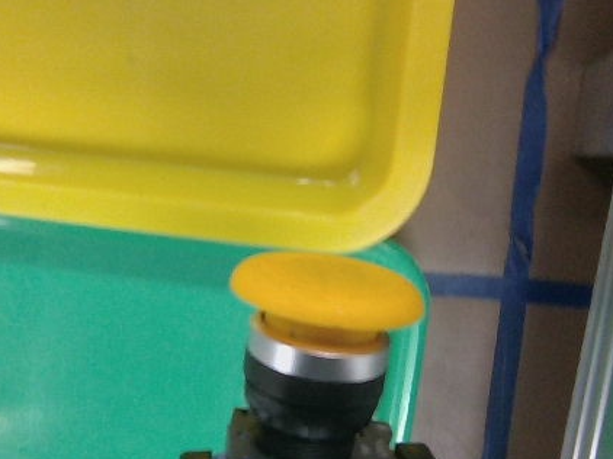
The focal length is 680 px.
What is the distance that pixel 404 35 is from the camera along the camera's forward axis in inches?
9.56

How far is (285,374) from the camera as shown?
136 millimetres

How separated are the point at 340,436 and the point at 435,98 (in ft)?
0.462

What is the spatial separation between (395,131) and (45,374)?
0.189 metres

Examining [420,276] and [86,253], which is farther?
[86,253]

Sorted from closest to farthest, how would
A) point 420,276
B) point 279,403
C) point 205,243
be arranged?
point 279,403 < point 420,276 < point 205,243

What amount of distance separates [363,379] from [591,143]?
5.88 inches

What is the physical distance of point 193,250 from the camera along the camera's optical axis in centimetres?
28.4

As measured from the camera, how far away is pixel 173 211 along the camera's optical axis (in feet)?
0.832

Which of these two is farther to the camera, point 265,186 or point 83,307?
point 83,307

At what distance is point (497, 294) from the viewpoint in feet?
0.920

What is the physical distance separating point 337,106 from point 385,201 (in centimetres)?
4.8

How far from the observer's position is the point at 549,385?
0.284 meters

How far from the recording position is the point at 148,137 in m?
0.279

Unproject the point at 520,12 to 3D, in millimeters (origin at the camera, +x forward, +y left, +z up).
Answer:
(265, -81, 82)

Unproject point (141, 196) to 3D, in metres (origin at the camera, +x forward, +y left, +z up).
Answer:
(0.253, 0.063, 0.012)

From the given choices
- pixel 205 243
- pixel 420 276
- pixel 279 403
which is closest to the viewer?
pixel 279 403

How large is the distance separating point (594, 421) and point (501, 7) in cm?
15.3

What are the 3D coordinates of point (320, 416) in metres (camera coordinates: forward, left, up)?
(0.136, -0.003, -0.038)

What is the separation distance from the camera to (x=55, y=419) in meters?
0.301

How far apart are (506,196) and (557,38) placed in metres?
0.062

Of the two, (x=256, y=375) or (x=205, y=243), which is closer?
(x=256, y=375)

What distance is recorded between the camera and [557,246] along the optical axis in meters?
0.276
